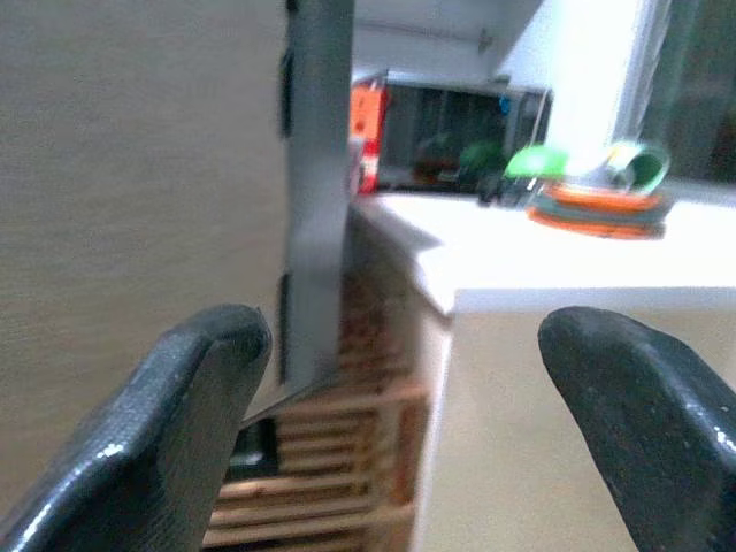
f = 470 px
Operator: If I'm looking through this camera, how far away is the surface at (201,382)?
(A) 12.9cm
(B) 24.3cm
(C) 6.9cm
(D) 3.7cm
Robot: (C) 6.9cm
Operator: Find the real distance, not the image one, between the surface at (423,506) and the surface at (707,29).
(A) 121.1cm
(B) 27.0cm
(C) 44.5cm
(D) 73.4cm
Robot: (A) 121.1cm
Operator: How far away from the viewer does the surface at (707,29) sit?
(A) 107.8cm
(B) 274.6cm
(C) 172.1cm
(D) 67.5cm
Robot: (A) 107.8cm
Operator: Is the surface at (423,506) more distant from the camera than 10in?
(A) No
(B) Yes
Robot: (B) Yes
